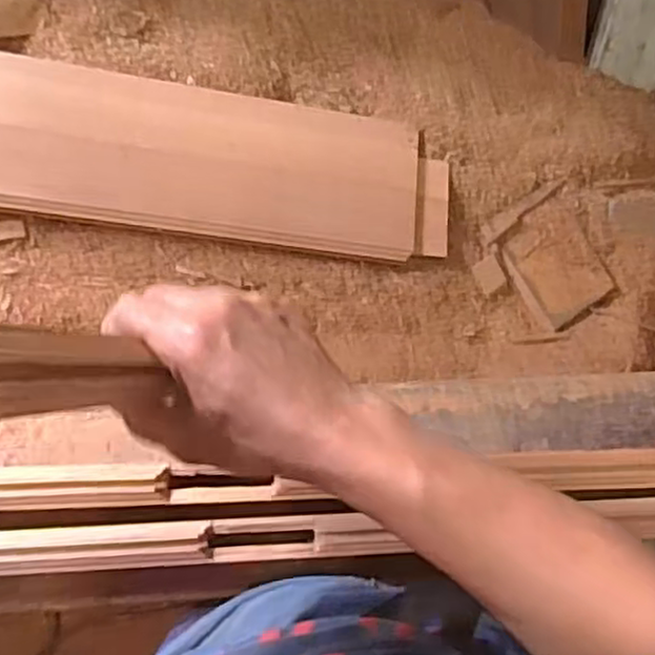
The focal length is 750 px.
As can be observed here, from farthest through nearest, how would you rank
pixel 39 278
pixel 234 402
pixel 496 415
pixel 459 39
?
pixel 459 39 → pixel 39 278 → pixel 496 415 → pixel 234 402

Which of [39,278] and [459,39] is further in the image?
[459,39]

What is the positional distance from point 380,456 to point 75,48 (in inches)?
33.36

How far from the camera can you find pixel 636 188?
3.599 ft

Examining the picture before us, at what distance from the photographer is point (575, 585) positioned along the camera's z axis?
367mm

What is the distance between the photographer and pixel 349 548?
0.644 metres

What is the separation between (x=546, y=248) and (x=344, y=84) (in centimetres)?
37.0

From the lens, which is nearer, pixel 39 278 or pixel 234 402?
pixel 234 402

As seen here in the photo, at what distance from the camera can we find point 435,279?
989 mm

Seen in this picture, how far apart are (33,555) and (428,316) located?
55.9 cm

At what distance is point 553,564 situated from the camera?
0.373 metres

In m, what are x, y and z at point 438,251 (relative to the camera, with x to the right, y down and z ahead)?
(0.155, -0.100, 0.984)

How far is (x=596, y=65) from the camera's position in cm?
118.0

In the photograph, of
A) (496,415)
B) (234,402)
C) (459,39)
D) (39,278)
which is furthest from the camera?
(459,39)

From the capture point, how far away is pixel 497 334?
100.8 centimetres

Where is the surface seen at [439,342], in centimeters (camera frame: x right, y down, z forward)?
(15.7, 2.0, 98.6)

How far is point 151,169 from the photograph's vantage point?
96.4 cm

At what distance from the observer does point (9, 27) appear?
3.411ft

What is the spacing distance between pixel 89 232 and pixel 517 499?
28.64 inches

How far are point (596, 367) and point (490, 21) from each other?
0.576m

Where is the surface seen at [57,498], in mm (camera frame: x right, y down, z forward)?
(-203, 133, 612)

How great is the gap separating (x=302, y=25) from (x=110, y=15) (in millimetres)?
253
